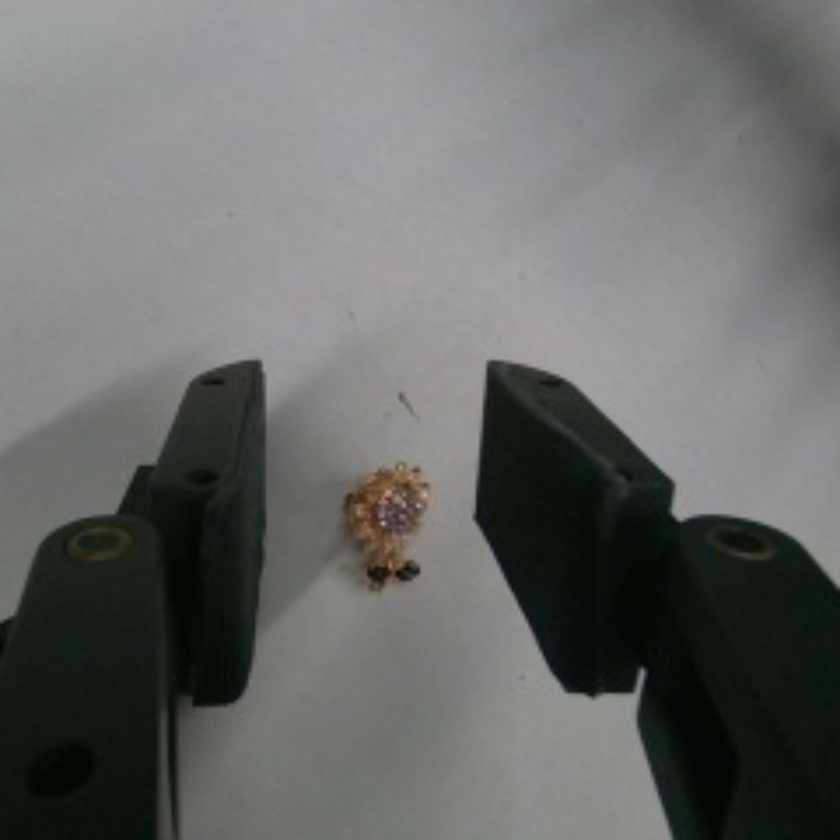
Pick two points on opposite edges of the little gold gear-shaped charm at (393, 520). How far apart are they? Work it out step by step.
True size ≈ 1.9 cm
Endpoints: (377, 470), (412, 576)
Apparent size = √((412 - 377)² + (576 - 470)²) = 112 px
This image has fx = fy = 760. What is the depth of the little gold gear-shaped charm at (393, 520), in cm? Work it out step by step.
Distance from the camera = focal length × true size / apparent size = 760 × 1.9 / 112 = 12.9 cm
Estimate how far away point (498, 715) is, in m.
0.131
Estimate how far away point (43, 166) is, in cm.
11.9
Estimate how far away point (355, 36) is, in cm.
15.6
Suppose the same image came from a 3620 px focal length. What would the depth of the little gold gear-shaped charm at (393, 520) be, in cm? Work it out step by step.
Distance from the camera = focal length × true size / apparent size = 3620 × 1.9 / 112 = 61.4 cm
